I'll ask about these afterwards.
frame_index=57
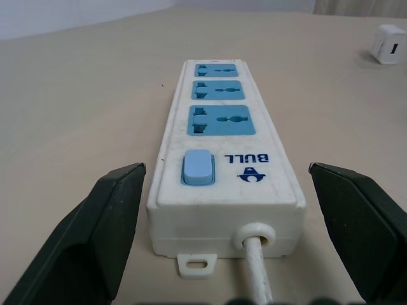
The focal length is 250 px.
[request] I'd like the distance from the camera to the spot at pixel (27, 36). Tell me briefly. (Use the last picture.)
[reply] Maybe 45.0 centimeters.
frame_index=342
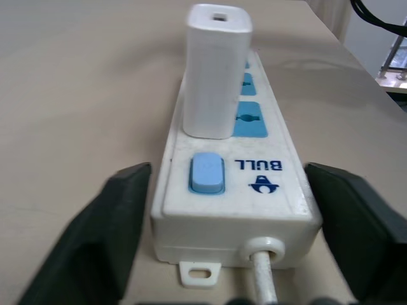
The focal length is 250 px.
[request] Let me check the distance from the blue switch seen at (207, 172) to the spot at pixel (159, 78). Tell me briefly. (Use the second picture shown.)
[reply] The distance is about 16.2 centimeters.
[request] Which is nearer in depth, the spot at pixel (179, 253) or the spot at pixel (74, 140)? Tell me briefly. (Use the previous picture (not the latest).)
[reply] The closer one is the spot at pixel (179, 253).
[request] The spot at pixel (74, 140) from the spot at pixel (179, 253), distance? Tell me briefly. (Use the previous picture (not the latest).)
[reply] It's about 12.0 centimeters.
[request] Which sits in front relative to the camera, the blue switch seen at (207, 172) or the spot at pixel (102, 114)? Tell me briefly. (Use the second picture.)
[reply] The blue switch seen at (207, 172) is nearer.
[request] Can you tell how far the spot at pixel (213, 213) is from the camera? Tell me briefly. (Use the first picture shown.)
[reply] The camera is 8.9 centimeters from the spot at pixel (213, 213).
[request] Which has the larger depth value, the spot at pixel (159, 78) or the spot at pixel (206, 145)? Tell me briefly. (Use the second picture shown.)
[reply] The spot at pixel (159, 78), by depth.
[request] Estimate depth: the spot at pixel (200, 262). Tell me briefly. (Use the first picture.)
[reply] 10.2 centimeters or so.
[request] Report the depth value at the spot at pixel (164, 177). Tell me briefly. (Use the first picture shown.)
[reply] About 9.6 centimeters.
